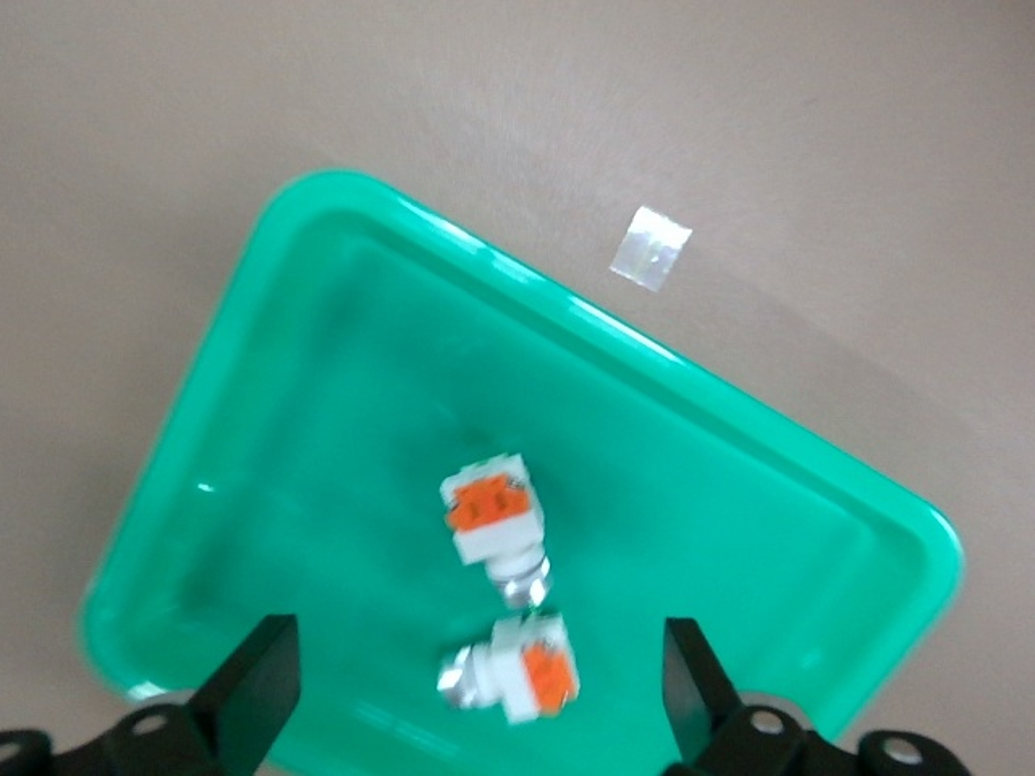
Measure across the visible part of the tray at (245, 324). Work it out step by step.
Actual size ≈ 33.5 cm
Edges: (175, 401), (853, 718)
Size in the image = √((853 - 175)² + (718 - 401)²) = 748 px
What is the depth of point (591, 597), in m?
0.310
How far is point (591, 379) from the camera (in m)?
0.278
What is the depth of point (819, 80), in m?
0.244
